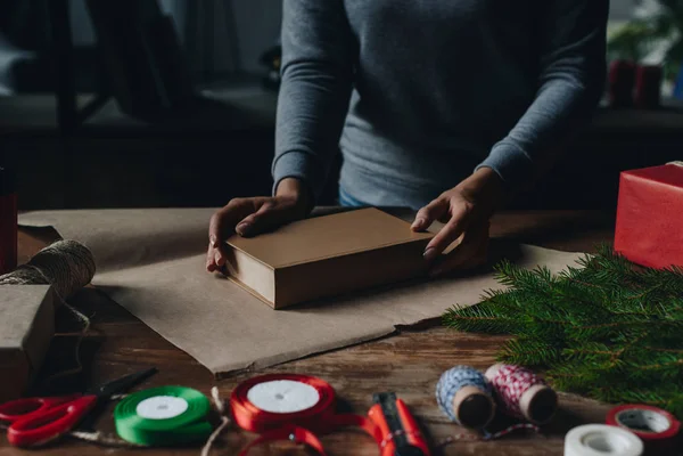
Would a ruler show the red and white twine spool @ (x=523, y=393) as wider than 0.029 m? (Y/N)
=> Y
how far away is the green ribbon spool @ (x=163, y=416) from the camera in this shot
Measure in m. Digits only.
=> 1.22
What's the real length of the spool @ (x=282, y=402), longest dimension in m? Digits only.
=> 0.10
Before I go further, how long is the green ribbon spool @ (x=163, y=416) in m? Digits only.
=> 0.09
